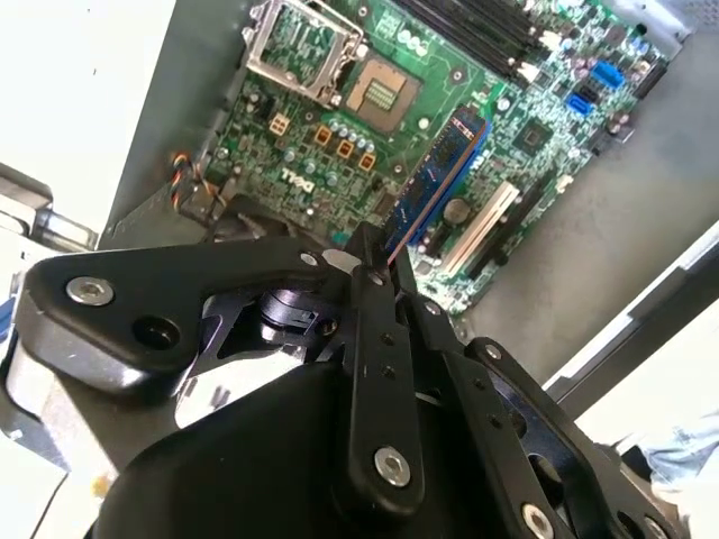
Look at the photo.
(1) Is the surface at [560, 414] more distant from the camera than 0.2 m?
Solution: no
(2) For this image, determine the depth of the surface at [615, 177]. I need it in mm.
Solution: 302 mm
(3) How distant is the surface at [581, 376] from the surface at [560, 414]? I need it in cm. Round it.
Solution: 15 cm
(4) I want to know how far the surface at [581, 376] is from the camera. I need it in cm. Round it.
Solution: 23 cm
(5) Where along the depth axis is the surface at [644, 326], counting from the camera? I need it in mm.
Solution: 213 mm
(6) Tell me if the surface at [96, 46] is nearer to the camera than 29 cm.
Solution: yes
